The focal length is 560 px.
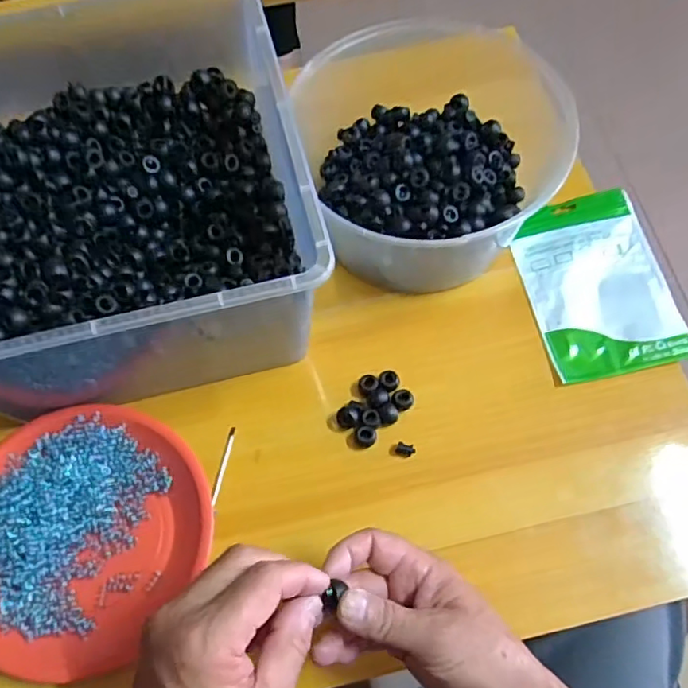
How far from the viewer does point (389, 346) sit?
48.5 cm

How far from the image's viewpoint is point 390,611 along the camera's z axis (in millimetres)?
306

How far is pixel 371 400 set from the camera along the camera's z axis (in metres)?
0.455

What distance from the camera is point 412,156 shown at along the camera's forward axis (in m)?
0.520

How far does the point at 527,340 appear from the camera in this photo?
19.24 inches

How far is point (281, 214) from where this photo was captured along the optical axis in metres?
0.466

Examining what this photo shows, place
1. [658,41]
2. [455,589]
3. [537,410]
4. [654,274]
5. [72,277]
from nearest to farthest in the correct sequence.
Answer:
[455,589], [72,277], [537,410], [654,274], [658,41]

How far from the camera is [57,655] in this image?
0.364m

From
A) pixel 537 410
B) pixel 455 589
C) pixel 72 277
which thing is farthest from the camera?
pixel 537 410

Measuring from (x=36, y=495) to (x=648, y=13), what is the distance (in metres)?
1.691

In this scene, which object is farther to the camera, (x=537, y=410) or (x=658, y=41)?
(x=658, y=41)

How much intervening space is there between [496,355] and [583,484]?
126mm

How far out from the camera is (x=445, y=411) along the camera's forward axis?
46.1 centimetres

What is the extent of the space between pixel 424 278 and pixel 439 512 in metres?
0.198

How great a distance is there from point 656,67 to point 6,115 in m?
1.583

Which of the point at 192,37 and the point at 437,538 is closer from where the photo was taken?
the point at 437,538

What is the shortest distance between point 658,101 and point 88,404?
1.688 meters

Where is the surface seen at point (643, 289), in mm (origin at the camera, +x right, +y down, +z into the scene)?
(259, -43, 501)

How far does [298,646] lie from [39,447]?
277mm

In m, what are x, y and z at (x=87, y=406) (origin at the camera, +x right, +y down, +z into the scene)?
(-0.205, 0.053, 0.447)

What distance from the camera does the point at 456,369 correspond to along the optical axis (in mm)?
480

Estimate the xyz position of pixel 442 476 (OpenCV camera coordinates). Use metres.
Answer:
(0.079, 0.108, 0.441)

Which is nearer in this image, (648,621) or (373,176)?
(648,621)
